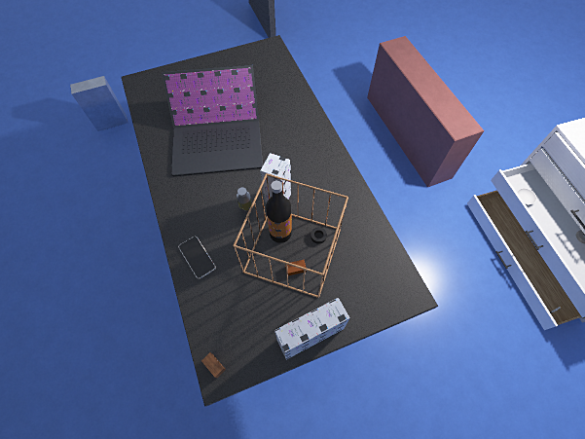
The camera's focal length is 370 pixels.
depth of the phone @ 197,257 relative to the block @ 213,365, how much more 0.18 metres behind.
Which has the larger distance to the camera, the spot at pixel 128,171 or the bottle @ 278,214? The more distant is the spot at pixel 128,171.
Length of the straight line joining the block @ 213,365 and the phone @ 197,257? Best guess: 0.35 metres.
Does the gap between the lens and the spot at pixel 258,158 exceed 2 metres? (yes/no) no
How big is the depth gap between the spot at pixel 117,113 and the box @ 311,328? 1.42 metres.
